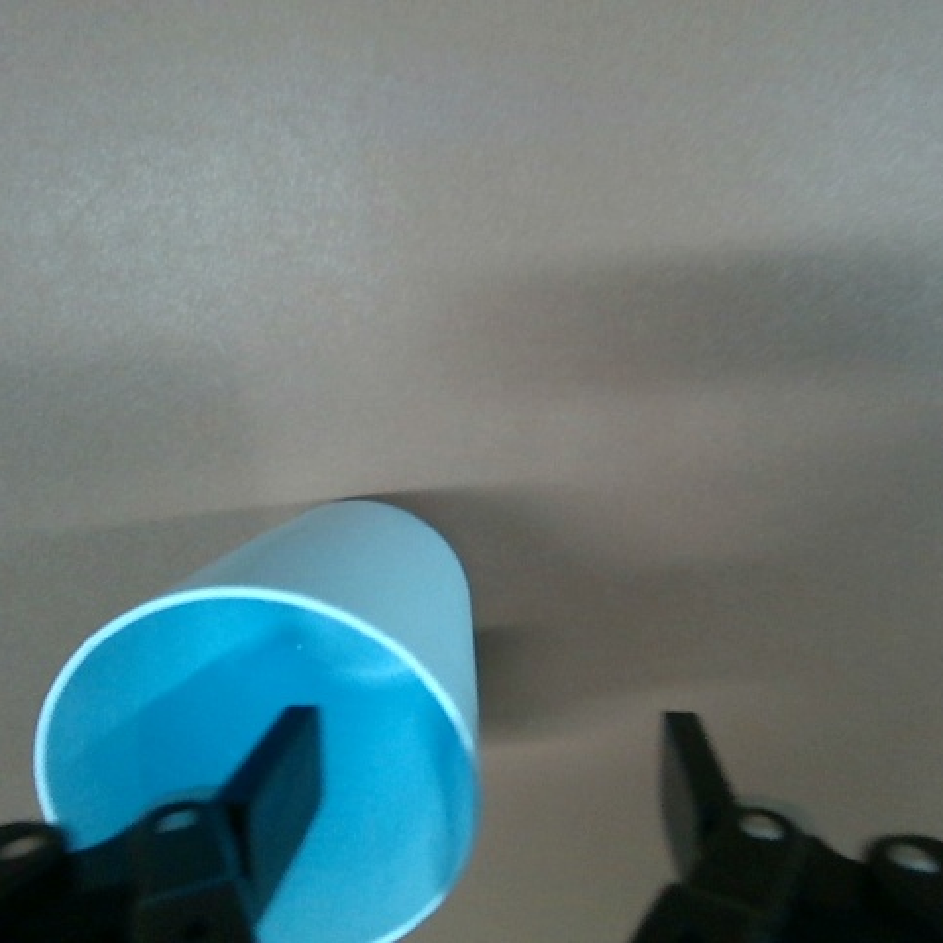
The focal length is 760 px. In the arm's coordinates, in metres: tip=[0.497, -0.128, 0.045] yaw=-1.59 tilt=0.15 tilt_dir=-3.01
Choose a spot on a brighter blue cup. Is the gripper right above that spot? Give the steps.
Brighter blue cup: pixel (338, 613)
Where the gripper would land: (497, 658)
Offset right in the picture ≈ -0.021 m
Offset up in the picture ≈ 0.051 m
Picture right, in the arm's axes = (cos(yaw), sin(yaw)) = (cos(-1.59), sin(-1.59)) = (-0.019, -1.000)
Picture up, in the arm's axes = (-sin(yaw), cos(yaw)) = (1.000, -0.019)
Move = offset right · picture right + offset up · picture up = -0.021 · (-0.019, -1.000) + 0.051 · (1.000, -0.019) = (0.051, 0.020) m
New position = tip + move = (0.497, -0.128) + (0.051, 0.020) = (0.548, -0.108) m
Distance to move = √(0.051² + 0.020²) = 0.055 m
Lined up (within 0.02 m)? 0.055 ≥ 0.02, so no
